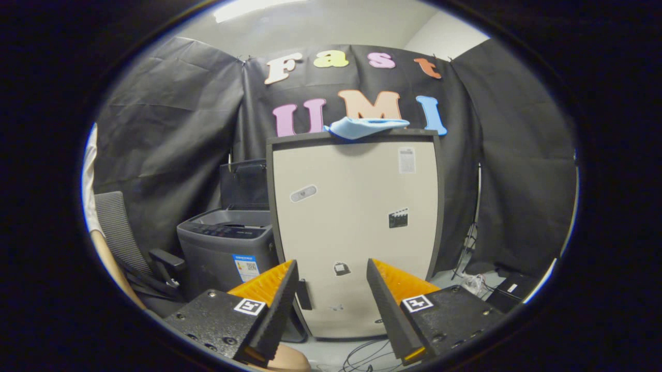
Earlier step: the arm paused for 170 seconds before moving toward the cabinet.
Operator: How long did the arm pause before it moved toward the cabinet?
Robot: The arm paused for 170 seconds.
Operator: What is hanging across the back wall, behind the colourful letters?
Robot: It is a black curtain or sheet of dark fabric.
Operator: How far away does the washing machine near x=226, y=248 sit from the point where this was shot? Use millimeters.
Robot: 340 millimeters
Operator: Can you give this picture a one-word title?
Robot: Workshop
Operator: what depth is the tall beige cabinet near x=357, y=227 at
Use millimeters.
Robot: 328 millimeters
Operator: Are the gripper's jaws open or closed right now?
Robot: The gripper is open, with a clear gap between its two jaws.
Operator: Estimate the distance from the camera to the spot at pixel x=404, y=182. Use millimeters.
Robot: 318 millimeters
